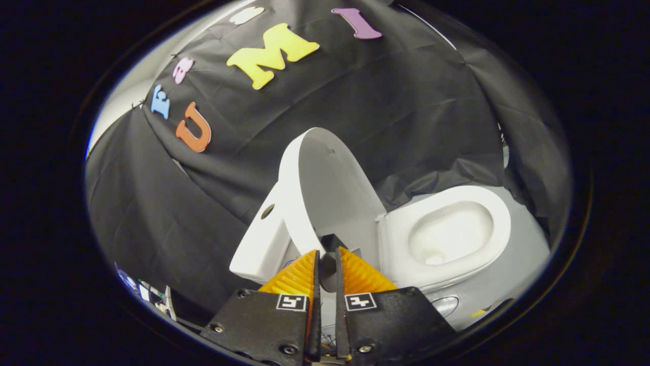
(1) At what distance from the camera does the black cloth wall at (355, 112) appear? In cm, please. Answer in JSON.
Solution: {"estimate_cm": 74.3}
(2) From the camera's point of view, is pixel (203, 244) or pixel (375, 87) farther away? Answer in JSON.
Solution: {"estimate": "pixel (203, 244)"}
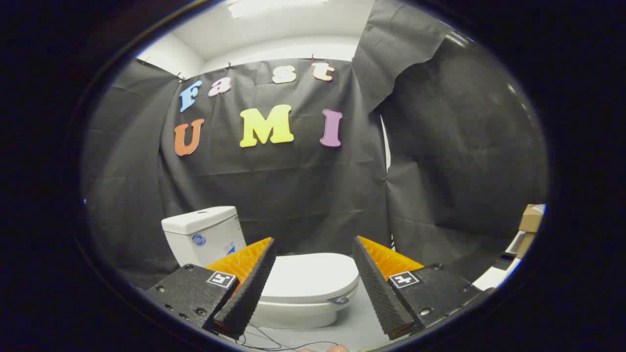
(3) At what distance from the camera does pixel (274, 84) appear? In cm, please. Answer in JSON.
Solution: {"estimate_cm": 100.2}
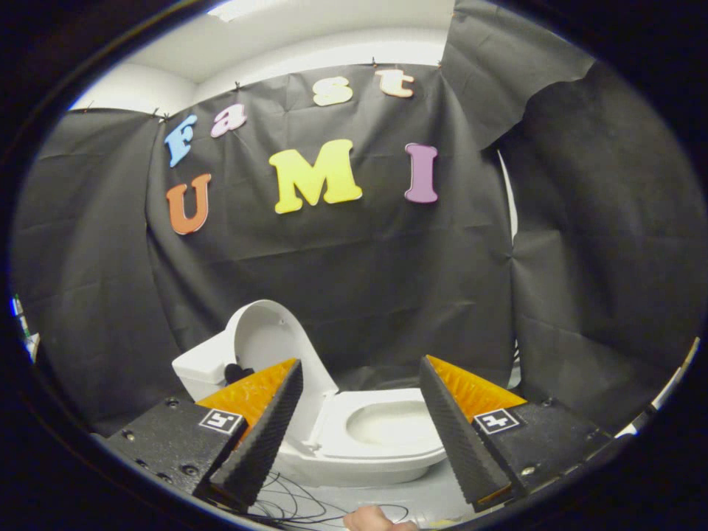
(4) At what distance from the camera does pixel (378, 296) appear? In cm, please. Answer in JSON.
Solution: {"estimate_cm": 108.2}
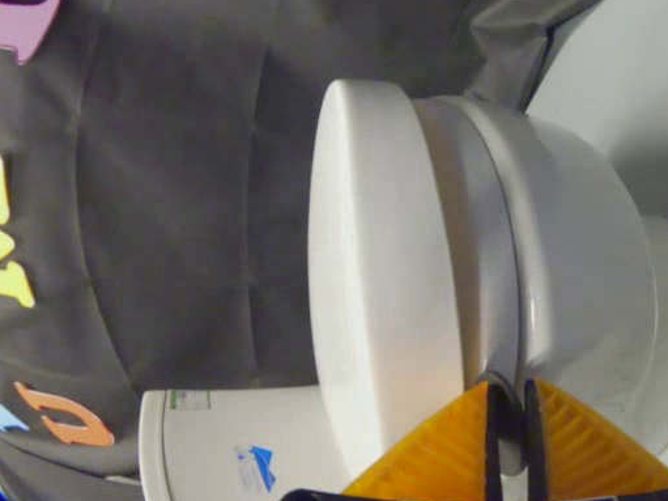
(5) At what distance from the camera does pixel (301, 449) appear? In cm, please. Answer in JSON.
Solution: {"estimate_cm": 50.0}
